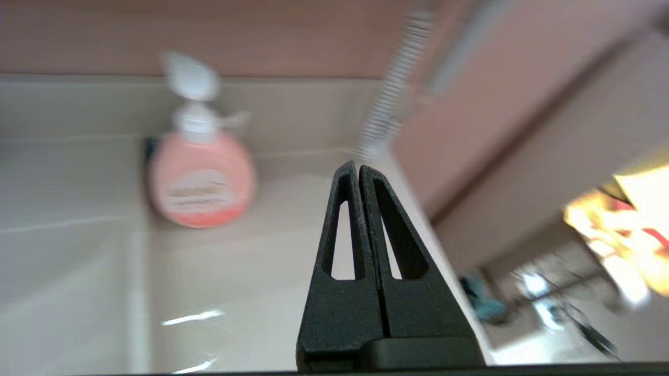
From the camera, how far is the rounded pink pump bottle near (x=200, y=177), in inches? It's roughly 13.6 in from the lens.
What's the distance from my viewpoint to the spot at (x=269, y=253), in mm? Looks like 428 mm.
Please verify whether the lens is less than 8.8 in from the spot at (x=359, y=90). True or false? False.
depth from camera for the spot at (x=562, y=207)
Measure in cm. I'd say 69.6 cm.
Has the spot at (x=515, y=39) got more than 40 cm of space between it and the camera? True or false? True.
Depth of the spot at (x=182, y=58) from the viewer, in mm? Close to 277 mm.
